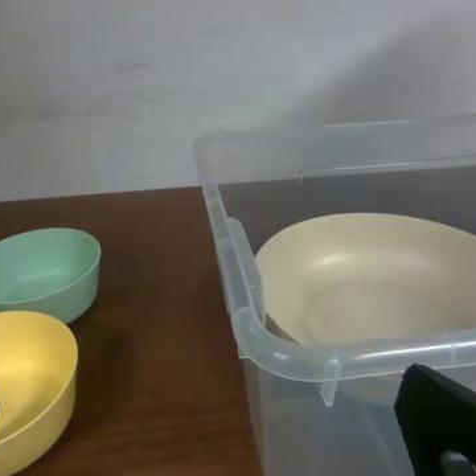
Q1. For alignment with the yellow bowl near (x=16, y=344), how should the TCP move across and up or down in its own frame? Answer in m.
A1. left 0.134 metres, down 0.137 metres

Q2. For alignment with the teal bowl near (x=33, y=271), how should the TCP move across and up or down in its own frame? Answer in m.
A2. left 0.163 metres, down 0.144 metres

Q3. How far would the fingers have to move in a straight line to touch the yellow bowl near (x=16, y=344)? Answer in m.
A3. approx. 0.263 metres

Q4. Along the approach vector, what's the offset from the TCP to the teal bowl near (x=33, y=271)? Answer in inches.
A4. approx. 11.6 inches

